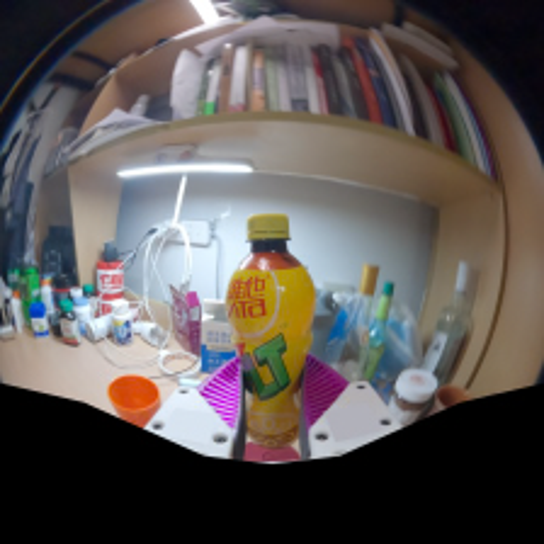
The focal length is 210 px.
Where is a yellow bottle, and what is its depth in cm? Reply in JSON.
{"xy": [270, 297], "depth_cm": 9.6}
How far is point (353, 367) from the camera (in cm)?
33.4
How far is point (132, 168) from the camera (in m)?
0.40
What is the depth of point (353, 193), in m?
0.54
